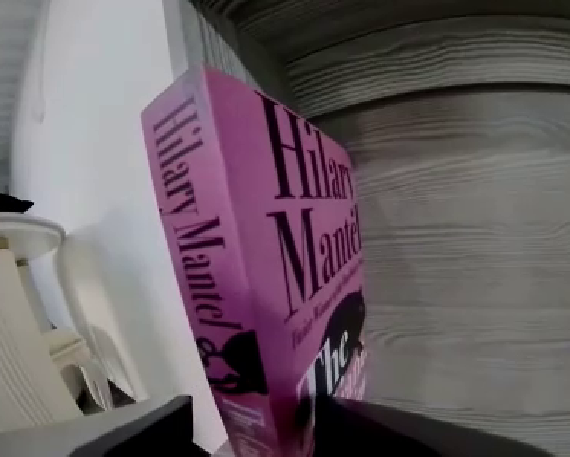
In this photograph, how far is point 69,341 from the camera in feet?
1.69

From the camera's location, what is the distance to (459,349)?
164 millimetres

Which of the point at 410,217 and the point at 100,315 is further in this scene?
the point at 100,315

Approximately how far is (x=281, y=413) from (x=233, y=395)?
0.02 meters

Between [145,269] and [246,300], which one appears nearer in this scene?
[246,300]

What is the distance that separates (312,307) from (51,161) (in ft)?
3.51

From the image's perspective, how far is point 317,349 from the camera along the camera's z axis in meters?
0.09

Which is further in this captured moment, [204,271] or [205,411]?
[205,411]

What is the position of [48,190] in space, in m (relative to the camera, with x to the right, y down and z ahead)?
(-0.966, -0.227, 0.701)

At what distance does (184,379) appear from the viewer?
0.39 m

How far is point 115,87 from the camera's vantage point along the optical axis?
0.36 meters

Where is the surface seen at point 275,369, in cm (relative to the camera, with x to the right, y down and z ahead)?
(-0.2, 4.5, 6.6)

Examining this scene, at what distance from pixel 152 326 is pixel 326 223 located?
1.546 feet

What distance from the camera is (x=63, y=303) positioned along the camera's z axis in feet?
2.96

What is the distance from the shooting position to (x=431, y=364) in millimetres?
175

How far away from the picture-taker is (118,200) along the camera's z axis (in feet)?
1.29

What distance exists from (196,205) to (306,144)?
66 millimetres
